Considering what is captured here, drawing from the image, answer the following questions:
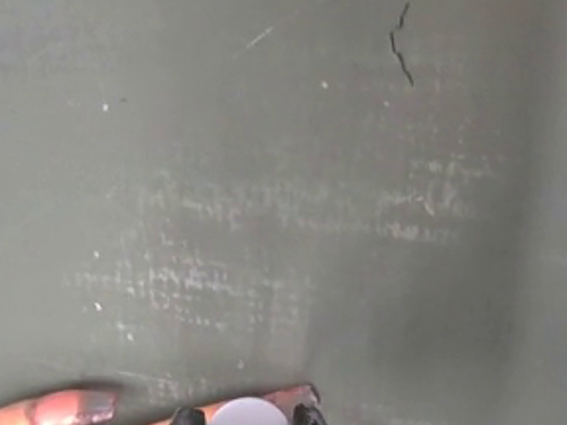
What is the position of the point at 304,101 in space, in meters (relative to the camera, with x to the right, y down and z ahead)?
(0.005, -0.025, 0.180)

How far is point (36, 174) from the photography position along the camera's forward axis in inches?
8.24

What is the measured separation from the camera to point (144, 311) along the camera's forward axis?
0.203 m

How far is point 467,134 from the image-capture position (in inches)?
6.59

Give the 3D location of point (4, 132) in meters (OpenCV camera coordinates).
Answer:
(-0.075, -0.021, 0.211)

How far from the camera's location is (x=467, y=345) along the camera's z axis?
173 millimetres

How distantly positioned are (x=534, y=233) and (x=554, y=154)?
17mm

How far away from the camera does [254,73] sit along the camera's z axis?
18.3 cm

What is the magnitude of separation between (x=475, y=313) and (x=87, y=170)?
10.4 centimetres

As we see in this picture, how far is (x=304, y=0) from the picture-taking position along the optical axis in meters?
0.177

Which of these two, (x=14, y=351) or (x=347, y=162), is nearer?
(x=347, y=162)

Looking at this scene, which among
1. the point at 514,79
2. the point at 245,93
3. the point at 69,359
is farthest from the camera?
the point at 69,359

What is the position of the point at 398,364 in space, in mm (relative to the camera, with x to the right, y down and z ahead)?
(27, 36, 179)

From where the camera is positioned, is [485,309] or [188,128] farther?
[188,128]

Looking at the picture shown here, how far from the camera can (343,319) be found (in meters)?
0.183

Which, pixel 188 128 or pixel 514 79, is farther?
pixel 188 128

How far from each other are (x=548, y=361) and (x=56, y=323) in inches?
5.15

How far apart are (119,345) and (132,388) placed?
0.50 inches

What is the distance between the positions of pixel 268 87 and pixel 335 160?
0.023 m

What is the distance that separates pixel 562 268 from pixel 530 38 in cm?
4.7

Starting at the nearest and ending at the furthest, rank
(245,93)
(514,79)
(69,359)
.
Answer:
(514,79) < (245,93) < (69,359)

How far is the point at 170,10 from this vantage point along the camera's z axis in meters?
0.189

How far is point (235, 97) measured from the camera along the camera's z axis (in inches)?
7.30
